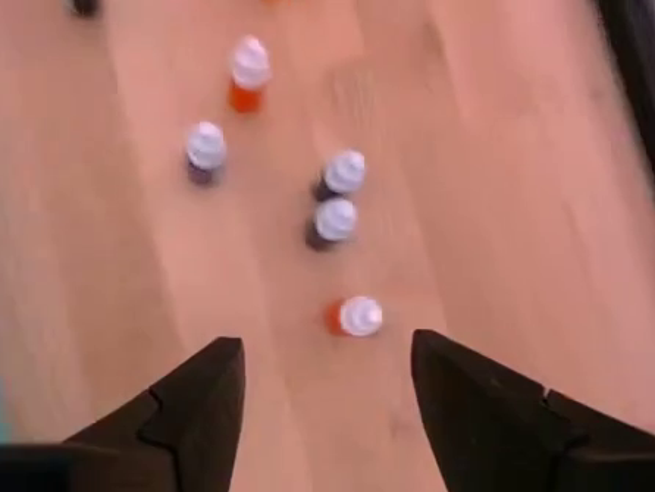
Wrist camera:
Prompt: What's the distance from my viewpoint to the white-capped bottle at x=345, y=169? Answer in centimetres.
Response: 21.6 centimetres

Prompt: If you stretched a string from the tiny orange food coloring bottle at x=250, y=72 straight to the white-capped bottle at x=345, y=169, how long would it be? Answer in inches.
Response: 2.5 inches

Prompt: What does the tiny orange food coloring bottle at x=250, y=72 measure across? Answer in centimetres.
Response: 1.8 centimetres

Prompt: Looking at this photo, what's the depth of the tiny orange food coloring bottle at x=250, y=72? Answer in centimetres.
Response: 21.9 centimetres

